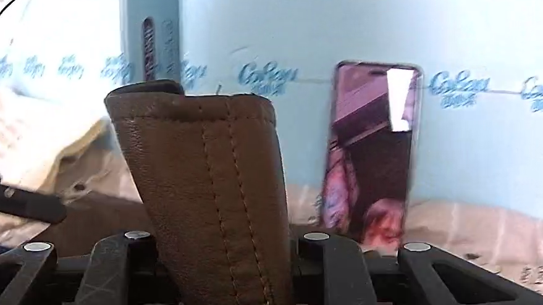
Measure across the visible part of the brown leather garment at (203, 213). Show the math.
True size: about 2.7 cm
Opposite edges: (152, 220), (285, 202)
Size in the image = sqrt((285 - 152)^2 + (220 - 202)^2) = 134 px
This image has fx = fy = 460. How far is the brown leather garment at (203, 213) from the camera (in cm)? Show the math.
Depth = focal length * true size / size in the image = 460 * 2.7 / 134 = 9.3 cm
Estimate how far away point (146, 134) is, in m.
0.085
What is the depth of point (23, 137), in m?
0.515
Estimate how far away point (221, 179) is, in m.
0.086
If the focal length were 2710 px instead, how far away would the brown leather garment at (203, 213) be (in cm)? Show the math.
Depth = focal length * true size / size in the image = 2710 * 2.7 / 134 = 54.6 cm
